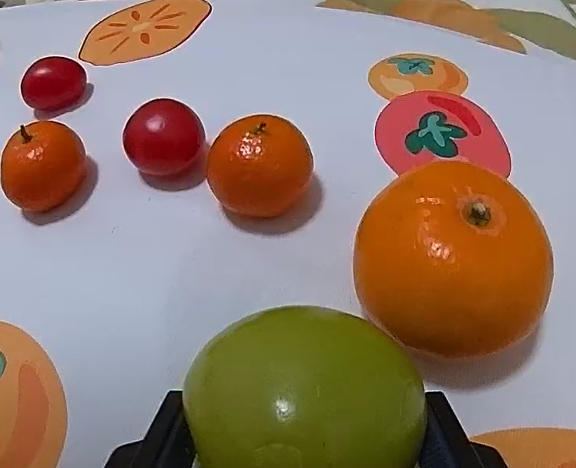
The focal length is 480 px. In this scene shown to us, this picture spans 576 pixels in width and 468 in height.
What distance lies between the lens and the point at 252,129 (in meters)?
0.156

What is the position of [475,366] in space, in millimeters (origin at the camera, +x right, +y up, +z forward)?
(57, -39, 131)

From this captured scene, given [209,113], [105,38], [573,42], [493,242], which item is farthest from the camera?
[573,42]

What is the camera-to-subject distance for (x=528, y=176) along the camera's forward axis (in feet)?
0.567

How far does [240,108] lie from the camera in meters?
0.207

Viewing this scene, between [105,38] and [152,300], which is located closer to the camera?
[152,300]

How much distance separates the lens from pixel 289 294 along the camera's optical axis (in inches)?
5.95

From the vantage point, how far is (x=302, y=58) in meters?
0.228

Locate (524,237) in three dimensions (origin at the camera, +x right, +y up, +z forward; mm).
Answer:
(59, 0, 108)

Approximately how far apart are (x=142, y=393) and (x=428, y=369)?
87 millimetres

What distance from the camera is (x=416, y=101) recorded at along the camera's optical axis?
202 millimetres

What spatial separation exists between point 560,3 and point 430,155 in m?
0.565

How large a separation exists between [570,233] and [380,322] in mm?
91

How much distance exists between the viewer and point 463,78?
0.212 m

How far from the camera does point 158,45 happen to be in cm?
24.9

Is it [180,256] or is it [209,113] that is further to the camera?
[209,113]

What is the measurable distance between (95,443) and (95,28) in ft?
0.859

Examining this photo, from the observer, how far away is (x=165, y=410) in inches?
4.00

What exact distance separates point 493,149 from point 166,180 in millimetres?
135

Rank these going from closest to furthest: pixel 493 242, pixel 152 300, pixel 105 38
pixel 493 242 < pixel 152 300 < pixel 105 38

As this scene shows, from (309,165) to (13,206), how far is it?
13.4 cm

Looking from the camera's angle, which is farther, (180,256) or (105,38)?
(105,38)

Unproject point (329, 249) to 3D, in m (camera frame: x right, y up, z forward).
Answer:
(0.014, -0.005, 0.160)
